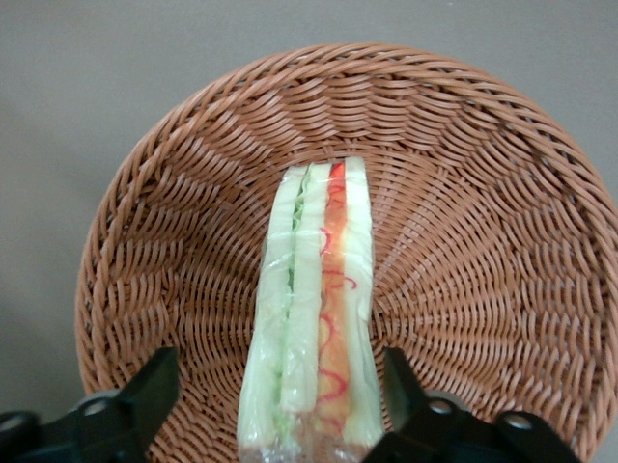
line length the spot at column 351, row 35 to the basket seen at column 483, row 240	15.1 cm.
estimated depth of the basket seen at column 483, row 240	23.3 cm.
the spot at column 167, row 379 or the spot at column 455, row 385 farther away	The spot at column 455, row 385.
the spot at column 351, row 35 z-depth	22.7 cm.
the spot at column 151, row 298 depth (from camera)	22.6 cm.
